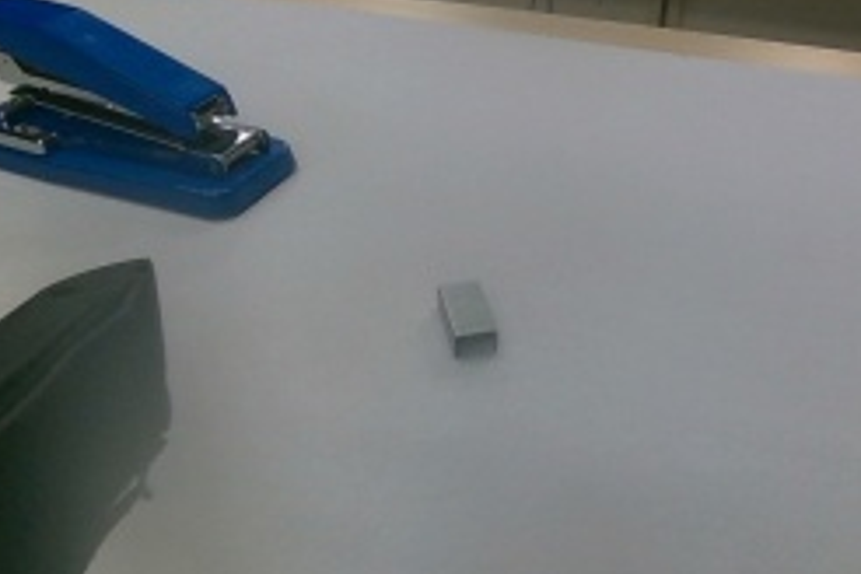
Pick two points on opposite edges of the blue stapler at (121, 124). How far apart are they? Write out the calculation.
Physical span ≈ 5.7 cm
Edge pixels: (105, 191), (142, 45)
Apparent span = √((142 − 105)² + (191 − 45)²) = 151 px
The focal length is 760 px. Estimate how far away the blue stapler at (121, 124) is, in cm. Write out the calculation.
Depth = focal length × physical span / apparent span = 760 × 5.7 / 151 = 28.7 cm
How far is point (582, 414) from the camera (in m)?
0.20
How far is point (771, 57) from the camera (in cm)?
45.7
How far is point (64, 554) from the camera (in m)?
0.07
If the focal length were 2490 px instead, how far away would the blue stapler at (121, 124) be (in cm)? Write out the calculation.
Depth = focal length × physical span / apparent span = 2490 × 5.7 / 151 = 94.0 cm
